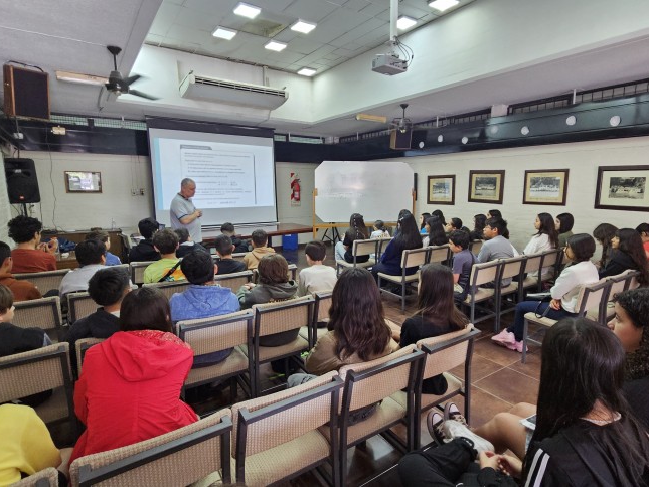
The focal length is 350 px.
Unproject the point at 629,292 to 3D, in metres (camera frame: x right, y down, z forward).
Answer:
(1.27, 0.20, 1.38)

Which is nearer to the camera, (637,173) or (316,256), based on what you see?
(316,256)

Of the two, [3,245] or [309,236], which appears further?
[309,236]

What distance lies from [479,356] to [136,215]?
704 centimetres

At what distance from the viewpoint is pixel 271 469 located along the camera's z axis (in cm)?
135

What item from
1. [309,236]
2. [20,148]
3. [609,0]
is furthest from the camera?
[309,236]

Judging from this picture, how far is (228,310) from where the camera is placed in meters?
2.30

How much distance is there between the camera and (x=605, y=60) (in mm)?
3688

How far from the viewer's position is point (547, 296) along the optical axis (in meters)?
3.41

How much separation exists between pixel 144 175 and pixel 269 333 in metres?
6.55

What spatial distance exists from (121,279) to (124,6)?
227 cm

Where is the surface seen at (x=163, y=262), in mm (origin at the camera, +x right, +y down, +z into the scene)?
(-1352, 157, 3059)

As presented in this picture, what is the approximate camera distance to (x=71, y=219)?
6.93 metres

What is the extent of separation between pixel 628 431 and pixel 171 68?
687 cm

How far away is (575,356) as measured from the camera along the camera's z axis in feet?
3.10

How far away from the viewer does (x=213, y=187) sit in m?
7.42

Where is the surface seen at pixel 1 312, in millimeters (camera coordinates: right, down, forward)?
(-1524, 327, 1761)

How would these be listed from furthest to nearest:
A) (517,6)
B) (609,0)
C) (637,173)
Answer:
1. (637,173)
2. (517,6)
3. (609,0)

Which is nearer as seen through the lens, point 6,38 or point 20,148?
point 6,38

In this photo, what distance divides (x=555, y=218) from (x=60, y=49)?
6.64 m

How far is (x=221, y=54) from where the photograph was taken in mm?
6078

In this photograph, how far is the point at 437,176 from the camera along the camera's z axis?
24.6 feet

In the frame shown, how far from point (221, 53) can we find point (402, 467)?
651 centimetres
